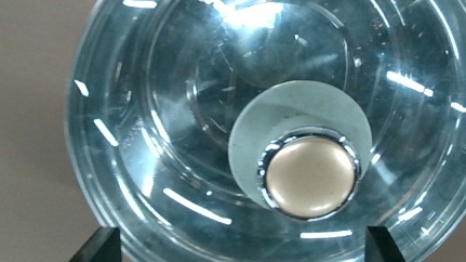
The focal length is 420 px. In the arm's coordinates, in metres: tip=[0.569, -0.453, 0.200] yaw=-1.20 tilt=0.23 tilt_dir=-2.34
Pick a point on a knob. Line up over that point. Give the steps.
Knob: at (310, 173)
Going straight down, the gripper lands at: (241, 195)
Offset right in the picture: about 0.029 m
Offset up in the picture: about 0.019 m
Picture right, in the arm's axes = (cos(yaw), sin(yaw)) = (cos(-1.20), sin(-1.20)) = (0.362, -0.932)
Picture up, in the arm's axes = (-sin(yaw), cos(yaw)) = (0.932, 0.362)
Move = offset right * picture right + offset up * picture up = 0.029 * (0.362, -0.932) + 0.019 * (0.932, 0.362) = (0.028, -0.020) m
New position = tip + move = (0.569, -0.453) + (0.028, -0.020) = (0.597, -0.473) m
Distance to move = sqrt(0.028^2 + (-0.020)^2) = 0.034 m
Already lined up (within 0.02 m)? 0.034 >= 0.02, so no
